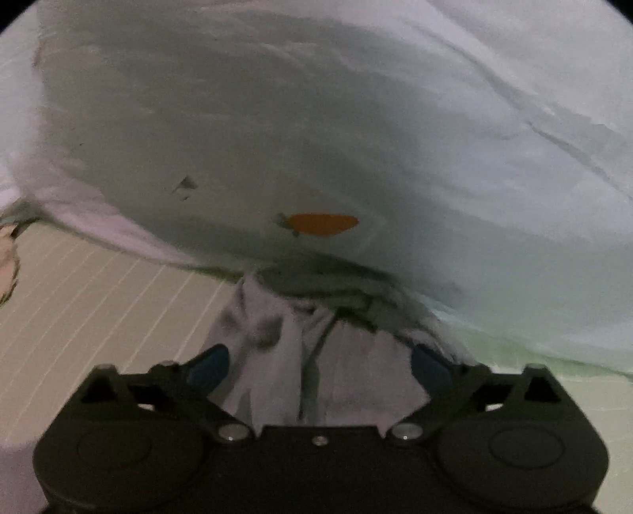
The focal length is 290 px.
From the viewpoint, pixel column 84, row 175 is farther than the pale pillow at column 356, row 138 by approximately 0.120m.
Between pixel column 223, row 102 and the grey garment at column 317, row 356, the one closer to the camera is pixel column 223, row 102.
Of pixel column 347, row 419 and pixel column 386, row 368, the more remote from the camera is pixel column 386, row 368.
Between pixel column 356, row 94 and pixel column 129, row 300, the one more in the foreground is pixel column 356, row 94.
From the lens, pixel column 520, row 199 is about 0.160m away.
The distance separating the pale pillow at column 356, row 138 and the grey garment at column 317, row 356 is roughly 0.167m.
